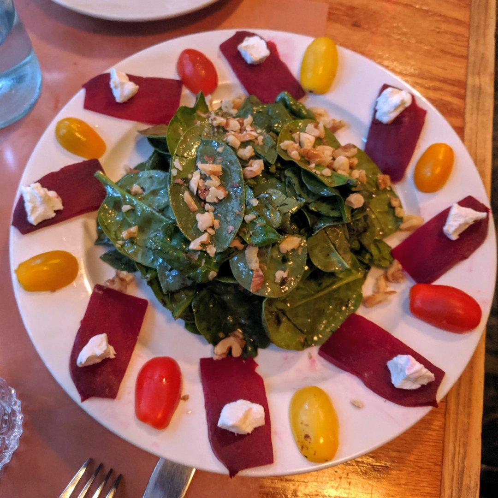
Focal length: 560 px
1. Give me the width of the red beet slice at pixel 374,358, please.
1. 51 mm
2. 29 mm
2.
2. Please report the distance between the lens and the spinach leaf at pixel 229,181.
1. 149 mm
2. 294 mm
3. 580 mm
2.
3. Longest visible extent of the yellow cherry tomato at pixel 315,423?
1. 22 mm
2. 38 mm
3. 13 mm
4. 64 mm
2.
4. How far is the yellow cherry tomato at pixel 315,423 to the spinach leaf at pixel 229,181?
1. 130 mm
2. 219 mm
1.
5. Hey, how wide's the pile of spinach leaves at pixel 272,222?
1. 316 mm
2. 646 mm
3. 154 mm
3.
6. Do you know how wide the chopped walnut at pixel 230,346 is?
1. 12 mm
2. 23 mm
1.
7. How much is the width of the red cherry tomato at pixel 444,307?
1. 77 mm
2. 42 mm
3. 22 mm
3.
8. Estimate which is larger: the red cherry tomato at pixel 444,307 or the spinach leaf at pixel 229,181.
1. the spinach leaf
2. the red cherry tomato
1.
